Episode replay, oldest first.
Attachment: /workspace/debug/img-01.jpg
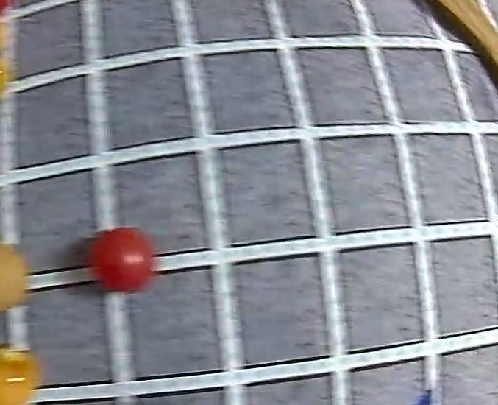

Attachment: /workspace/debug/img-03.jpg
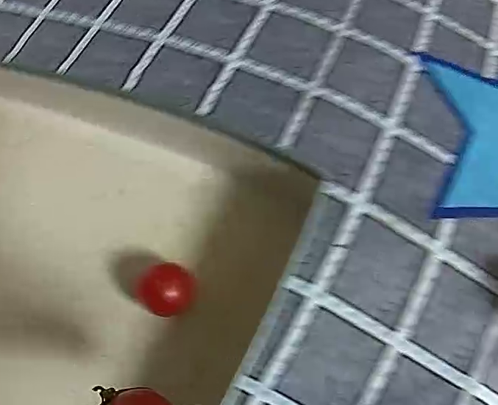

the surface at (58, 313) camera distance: 0.169 meters
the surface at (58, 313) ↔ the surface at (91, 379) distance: 0.031 meters
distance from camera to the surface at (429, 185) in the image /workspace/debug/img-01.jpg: 0.174 meters
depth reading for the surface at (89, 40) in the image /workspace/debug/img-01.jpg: 0.178 meters
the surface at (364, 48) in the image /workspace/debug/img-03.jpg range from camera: 0.214 meters
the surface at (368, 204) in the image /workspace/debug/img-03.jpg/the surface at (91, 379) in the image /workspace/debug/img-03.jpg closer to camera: the surface at (91, 379) in the image /workspace/debug/img-03.jpg
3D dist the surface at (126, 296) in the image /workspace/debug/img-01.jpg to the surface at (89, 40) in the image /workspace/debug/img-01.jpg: 0.110 meters
